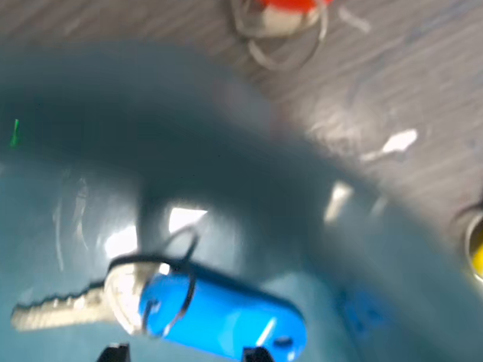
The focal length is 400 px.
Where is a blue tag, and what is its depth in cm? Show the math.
Position in the image: (234, 319)
Edges: (143, 290), (305, 342)
Apparent size = √((305 − 143)² + (342 − 290)²) = 170 px
Physical size ≈ 4.9 cm
Depth = focal length × physical size / apparent size = 400 × 4.9 / 170 = 11.5 cm
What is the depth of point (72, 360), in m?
0.129
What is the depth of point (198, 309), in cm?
11.0
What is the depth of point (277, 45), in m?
0.085
